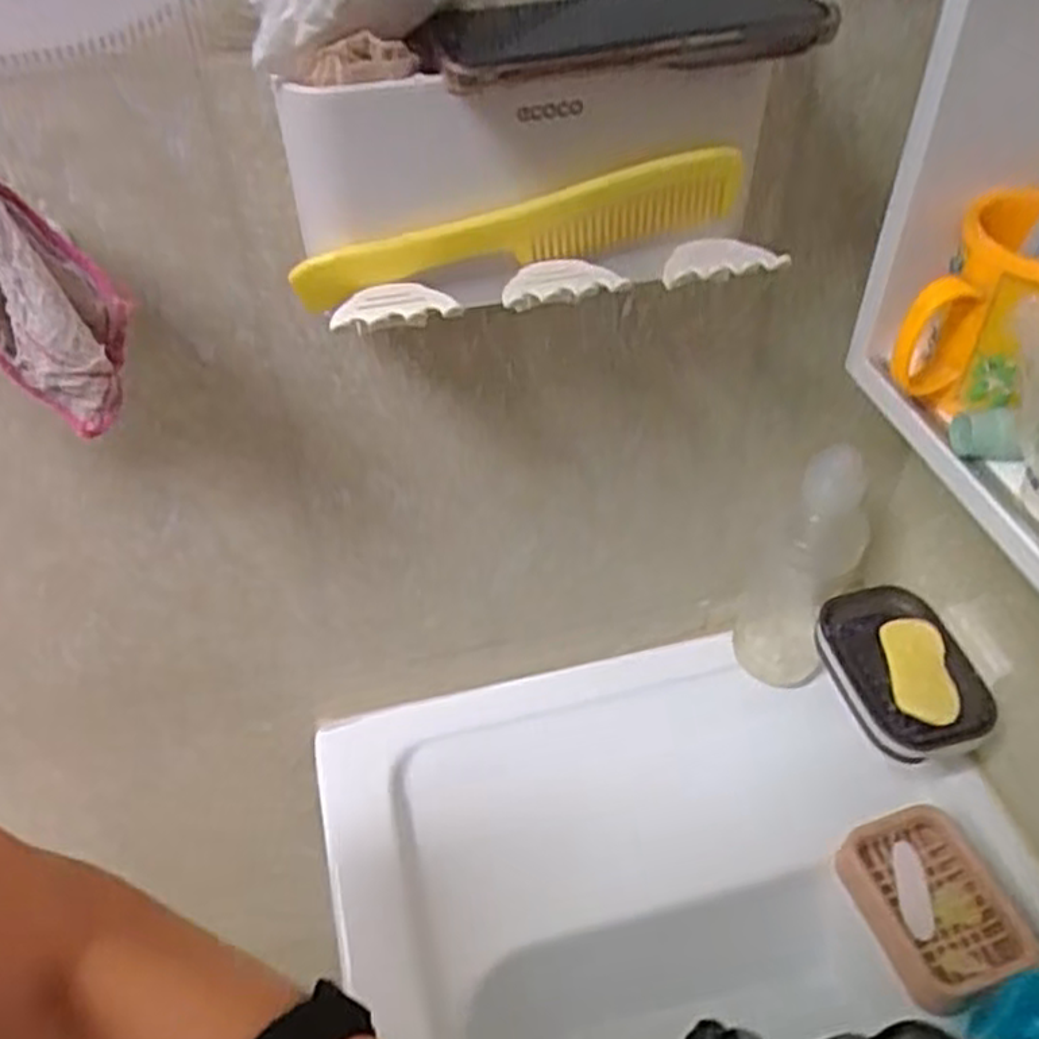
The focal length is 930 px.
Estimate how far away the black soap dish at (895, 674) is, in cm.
66.6
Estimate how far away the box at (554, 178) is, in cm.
44.0
